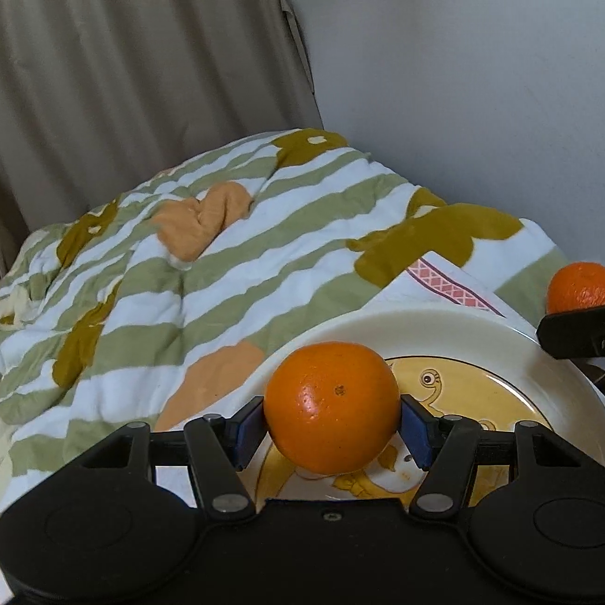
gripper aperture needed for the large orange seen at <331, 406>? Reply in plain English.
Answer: The physical width of the large orange seen at <331, 406> comes out to 5.5cm.
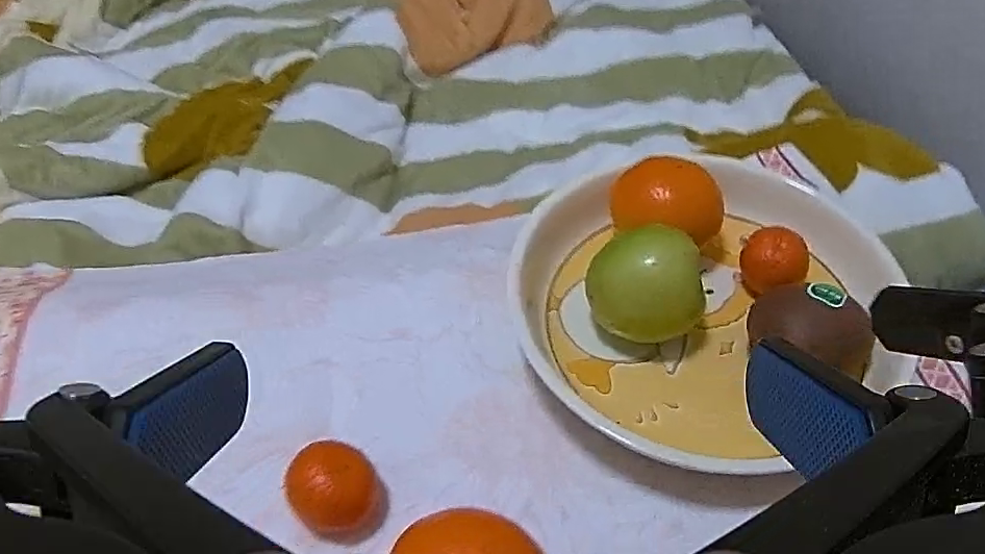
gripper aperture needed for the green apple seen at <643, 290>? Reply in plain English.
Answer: The physical width of the green apple seen at <643, 290> comes out to 5.1cm.
